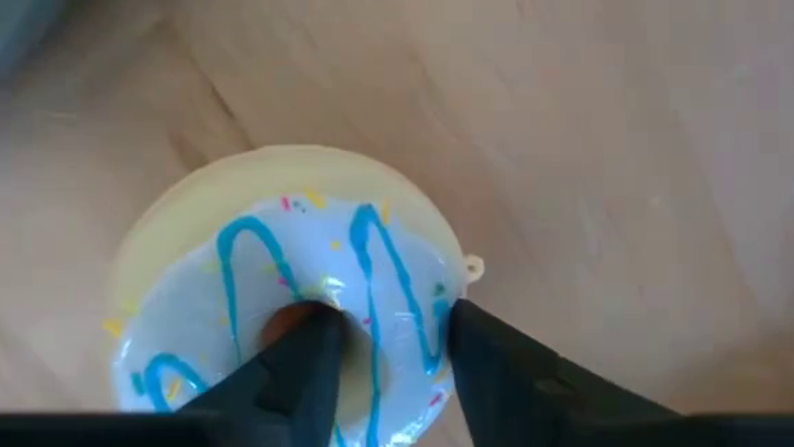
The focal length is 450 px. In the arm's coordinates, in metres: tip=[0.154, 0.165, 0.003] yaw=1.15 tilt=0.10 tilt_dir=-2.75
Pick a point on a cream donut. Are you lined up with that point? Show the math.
Cream donut: at (287, 294)
Where the gripper would land: (404, 323)
Gap right in the picture: about -0.023 m
Gap up in the picture: about 0.015 m
Picture right, in the arm's axes = (cos(yaw), sin(yaw)) = (cos(1.15), sin(1.15)) = (0.408, 0.913)
Picture up, in the arm's axes = (-sin(yaw), cos(yaw)) = (-0.913, 0.408)
Move = gap right * picture right + gap up * picture up = -0.023 * (0.408, 0.913) + 0.015 * (-0.913, 0.408) = (-0.023, -0.015) m
New position = tip + move = (0.154, 0.165) + (-0.023, -0.015) = (0.131, 0.150) m
Length of the move = sqrt((-0.023)^2 + (-0.015)^2) = 0.027 m
Lined up (within 0.02 m)? 0.027 >= 0.02, so no
